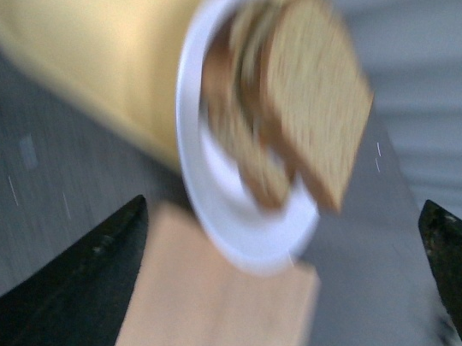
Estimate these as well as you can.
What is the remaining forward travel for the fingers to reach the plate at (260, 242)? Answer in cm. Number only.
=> 10.2
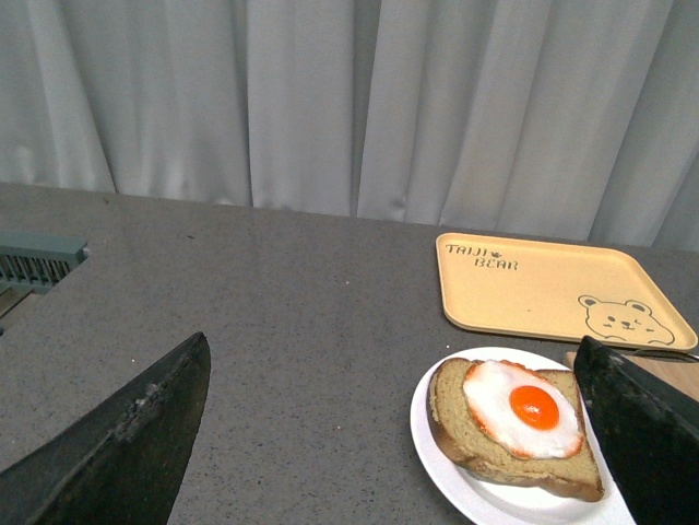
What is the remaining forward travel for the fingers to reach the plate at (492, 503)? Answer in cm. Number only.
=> 11.8
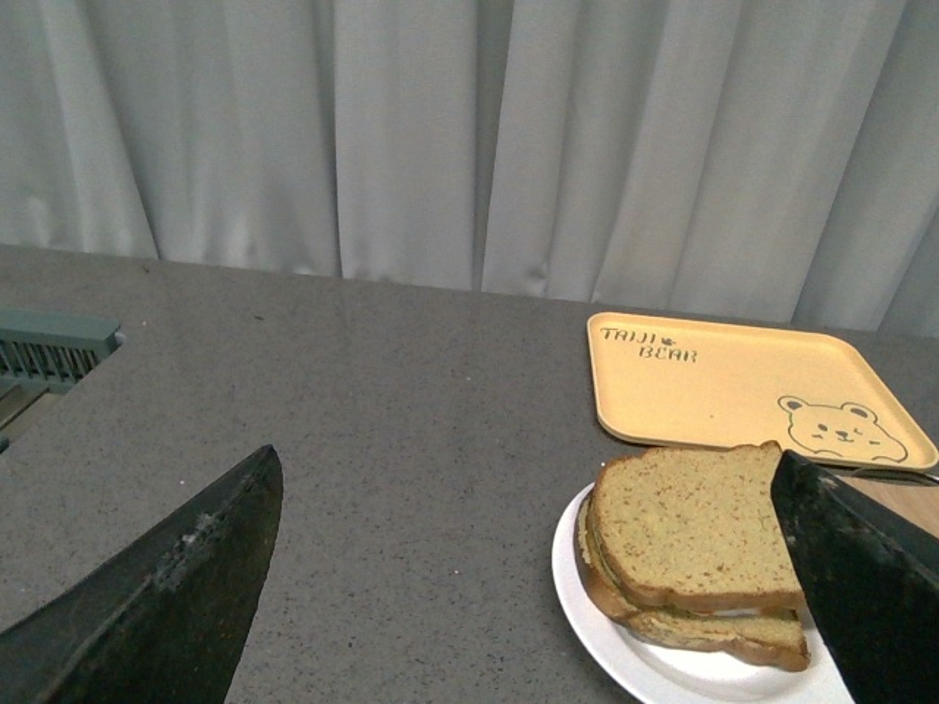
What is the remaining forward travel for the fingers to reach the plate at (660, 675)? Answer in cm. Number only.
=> 11.4
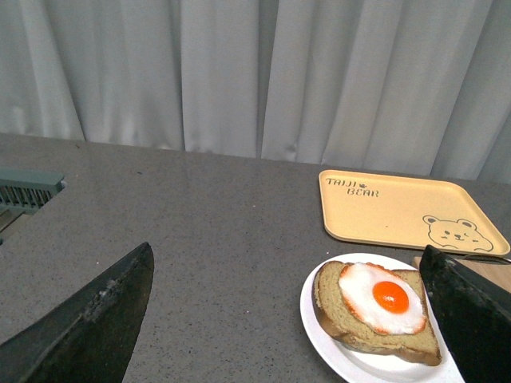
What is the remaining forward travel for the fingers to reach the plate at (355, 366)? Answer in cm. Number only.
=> 11.6
